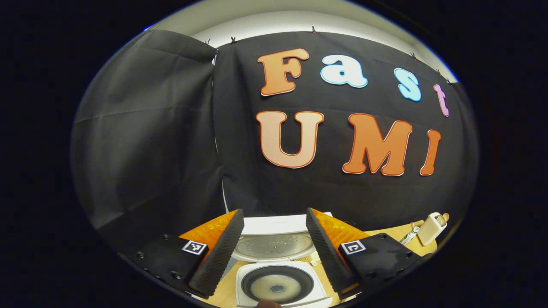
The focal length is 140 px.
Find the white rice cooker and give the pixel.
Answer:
(244, 294)

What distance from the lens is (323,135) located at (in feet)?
1.867

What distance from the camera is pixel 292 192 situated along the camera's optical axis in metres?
0.699

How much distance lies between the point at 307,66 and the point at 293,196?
76.5 centimetres

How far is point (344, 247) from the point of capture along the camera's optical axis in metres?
0.061

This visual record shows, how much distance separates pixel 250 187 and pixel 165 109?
72.0cm

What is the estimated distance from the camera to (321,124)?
1.845ft

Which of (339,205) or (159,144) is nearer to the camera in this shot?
(159,144)

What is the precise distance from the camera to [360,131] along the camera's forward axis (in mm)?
492

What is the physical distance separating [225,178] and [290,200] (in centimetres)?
46.2

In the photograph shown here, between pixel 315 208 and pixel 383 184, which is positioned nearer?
pixel 383 184

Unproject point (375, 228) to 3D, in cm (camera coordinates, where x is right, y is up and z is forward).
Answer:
(62.4, -50.0, 55.5)

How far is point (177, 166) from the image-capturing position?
52.6 centimetres

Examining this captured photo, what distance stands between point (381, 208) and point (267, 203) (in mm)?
695

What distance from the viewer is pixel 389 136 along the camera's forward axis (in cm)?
44.1

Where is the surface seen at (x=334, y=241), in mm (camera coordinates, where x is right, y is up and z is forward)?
(45, -71, 76)

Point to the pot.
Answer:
(276, 284)

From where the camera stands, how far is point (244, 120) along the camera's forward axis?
760 mm

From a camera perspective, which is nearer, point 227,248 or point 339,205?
point 227,248
